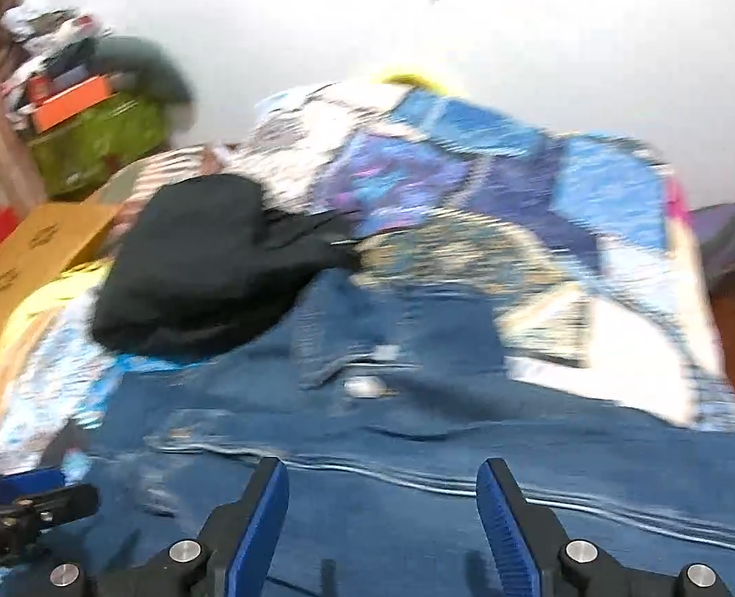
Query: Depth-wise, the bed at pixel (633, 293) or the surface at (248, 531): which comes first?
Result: The surface at (248, 531).
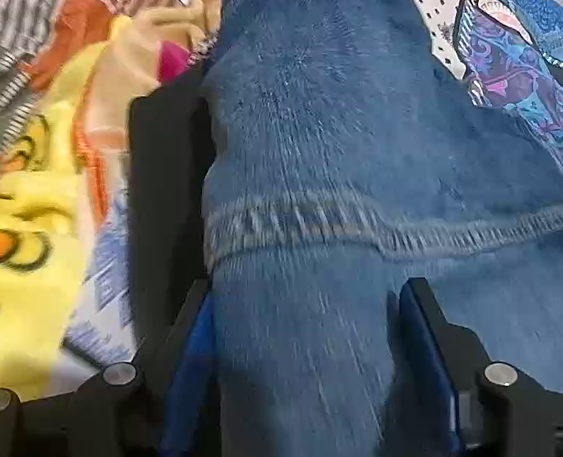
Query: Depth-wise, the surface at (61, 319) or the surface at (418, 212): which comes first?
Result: The surface at (418, 212).
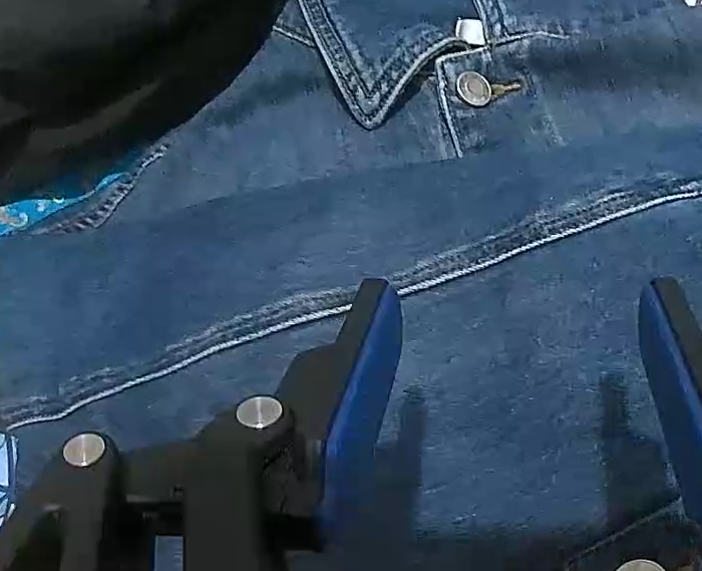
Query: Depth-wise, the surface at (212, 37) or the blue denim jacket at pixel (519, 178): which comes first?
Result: The blue denim jacket at pixel (519, 178).
